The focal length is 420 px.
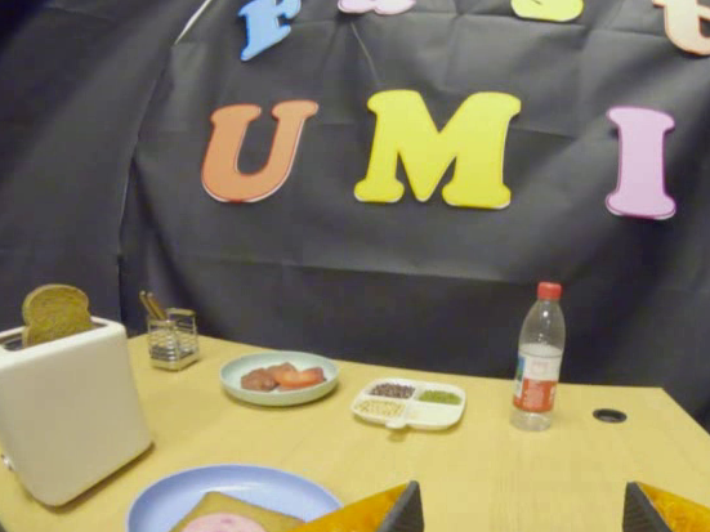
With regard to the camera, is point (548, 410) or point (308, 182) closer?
point (548, 410)

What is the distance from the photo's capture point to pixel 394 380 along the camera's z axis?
0.696m

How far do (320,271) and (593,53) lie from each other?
887mm

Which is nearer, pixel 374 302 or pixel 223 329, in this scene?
pixel 374 302

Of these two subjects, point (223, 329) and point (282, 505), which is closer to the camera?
point (282, 505)

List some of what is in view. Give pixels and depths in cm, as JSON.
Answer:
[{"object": "tabletop", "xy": [504, 464], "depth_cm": 41.6}, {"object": "blue plate", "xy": [220, 479], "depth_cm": 36.2}]

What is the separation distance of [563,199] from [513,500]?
2.320ft

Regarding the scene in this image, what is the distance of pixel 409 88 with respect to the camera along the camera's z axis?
92.4 cm

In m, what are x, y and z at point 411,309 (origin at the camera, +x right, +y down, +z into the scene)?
(0.125, 0.110, 0.910)

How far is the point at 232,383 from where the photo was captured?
67.9 cm

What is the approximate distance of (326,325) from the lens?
0.977 meters

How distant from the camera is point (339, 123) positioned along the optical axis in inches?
38.60

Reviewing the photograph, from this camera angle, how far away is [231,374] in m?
0.714

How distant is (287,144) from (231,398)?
69.3 centimetres

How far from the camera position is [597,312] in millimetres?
777

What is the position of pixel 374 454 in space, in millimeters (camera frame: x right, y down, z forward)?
(5, 259, 467)

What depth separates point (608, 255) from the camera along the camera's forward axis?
76.4 centimetres

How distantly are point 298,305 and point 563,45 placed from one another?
96.2 cm
